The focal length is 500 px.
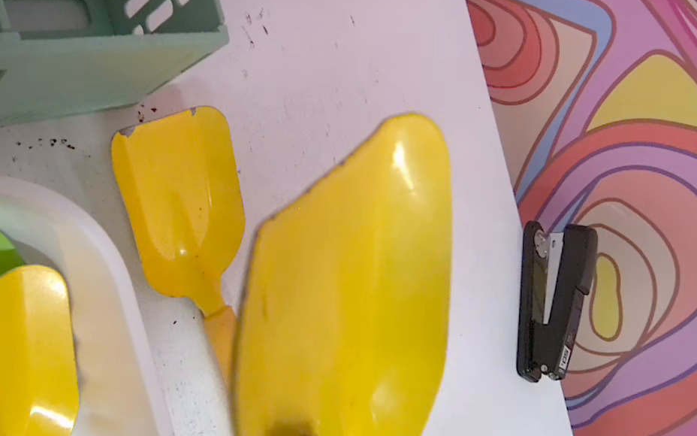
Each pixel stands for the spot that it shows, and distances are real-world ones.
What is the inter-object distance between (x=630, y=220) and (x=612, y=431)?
0.241 metres

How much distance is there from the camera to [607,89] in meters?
0.560

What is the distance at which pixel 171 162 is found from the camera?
25.4 centimetres

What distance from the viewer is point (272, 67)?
0.333 meters

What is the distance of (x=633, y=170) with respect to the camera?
0.565 meters

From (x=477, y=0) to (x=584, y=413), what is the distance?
483 millimetres

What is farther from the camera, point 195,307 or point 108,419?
point 195,307

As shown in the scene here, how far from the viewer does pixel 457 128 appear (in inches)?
20.04

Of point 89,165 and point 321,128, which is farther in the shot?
point 321,128

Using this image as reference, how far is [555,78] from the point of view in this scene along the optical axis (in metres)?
0.588

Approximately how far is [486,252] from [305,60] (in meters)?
0.266

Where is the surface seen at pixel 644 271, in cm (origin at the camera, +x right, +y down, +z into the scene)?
(30.4, 5.0, 58.4)

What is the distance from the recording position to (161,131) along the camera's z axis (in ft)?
0.812

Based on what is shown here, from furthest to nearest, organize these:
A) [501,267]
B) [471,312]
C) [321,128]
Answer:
[501,267] > [471,312] > [321,128]

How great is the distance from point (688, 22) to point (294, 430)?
561 mm

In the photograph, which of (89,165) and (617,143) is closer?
(89,165)

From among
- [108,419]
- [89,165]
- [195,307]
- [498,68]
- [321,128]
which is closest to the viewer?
[108,419]

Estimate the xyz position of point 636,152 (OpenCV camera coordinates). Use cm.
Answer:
(28.7, -6.5, 55.9)

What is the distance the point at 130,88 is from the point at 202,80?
79 mm

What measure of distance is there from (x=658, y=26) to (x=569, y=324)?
0.280 metres

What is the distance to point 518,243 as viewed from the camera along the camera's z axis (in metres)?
0.573

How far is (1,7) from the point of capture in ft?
0.429

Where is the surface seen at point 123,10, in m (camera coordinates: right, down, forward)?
(-0.113, -0.097, 0.233)
